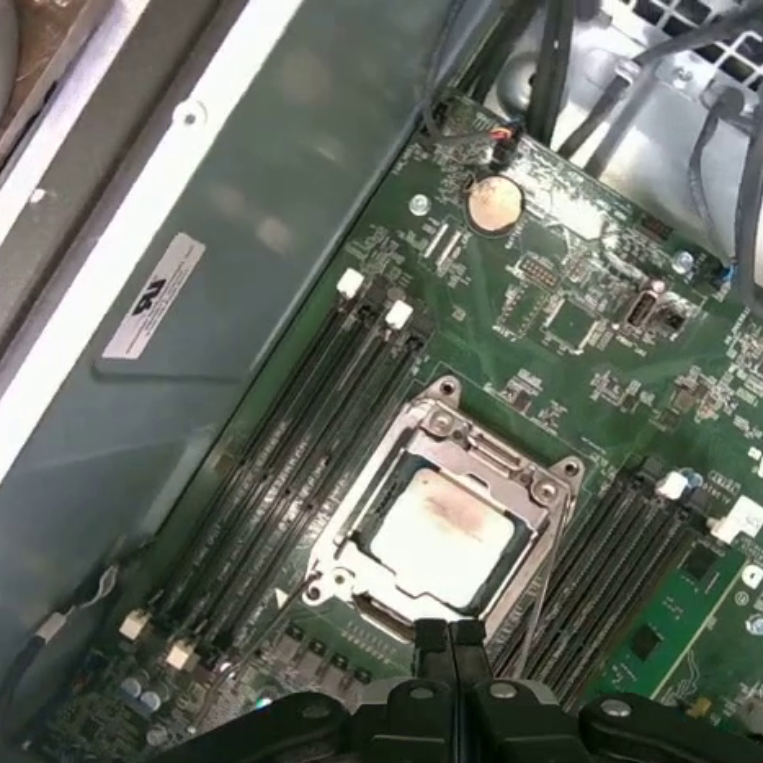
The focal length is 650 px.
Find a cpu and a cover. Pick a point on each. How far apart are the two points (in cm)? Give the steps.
Cpu: pixel (437, 530), depth ≈ 23.8 cm
Cover: pixel (499, 455), depth ≈ 23.9 cm
Gap across the image ≈ 3.6 cm
Depth gap = 23.9 − 23.8 = 0.1 cm
Distance = √(gap across the image² + depth gap²) = √(3.6² + 0.1²) = 3.6 cm
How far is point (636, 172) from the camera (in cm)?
25.5
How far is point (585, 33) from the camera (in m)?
0.257
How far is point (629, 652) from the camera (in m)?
0.232
